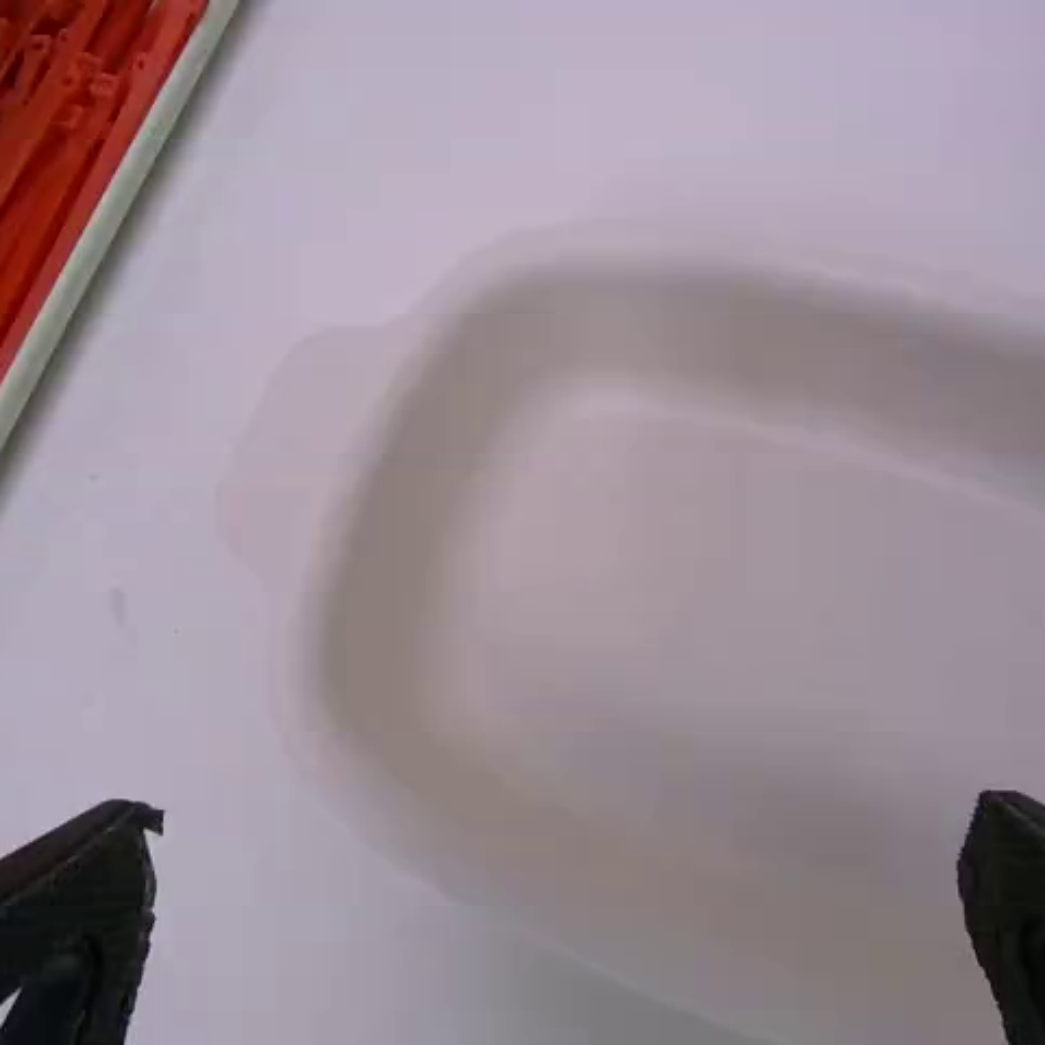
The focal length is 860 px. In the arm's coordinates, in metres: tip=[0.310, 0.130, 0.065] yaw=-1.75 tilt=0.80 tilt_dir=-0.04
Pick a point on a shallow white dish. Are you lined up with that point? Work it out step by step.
Shallow white dish: pixel (349, 656)
Going straight down, the gripper lands at: (632, 840)
Gap right in the image ≈ -0.057 m
Gap up in the image ≈ 0.038 m
Image right, in the arm's axes = (cos(yaw), sin(yaw)) = (cos(-1.75), sin(-1.75)) = (-0.178, -0.984)
Image up, in the arm's axes = (-sin(yaw), cos(yaw)) = (0.984, -0.178)
Move = gap right × image right + gap up × image up = -0.057 × (-0.178, -0.984) + 0.038 × (0.984, -0.178) = (0.048, 0.049) m
New position = tip + move = (0.310, 0.130) + (0.048, 0.049) = (0.358, 0.179) m
Length of the move = √(0.048² + 0.049²) = 0.069 m
Lined up (within 0.02 m)? 0.069 ≥ 0.02, so no
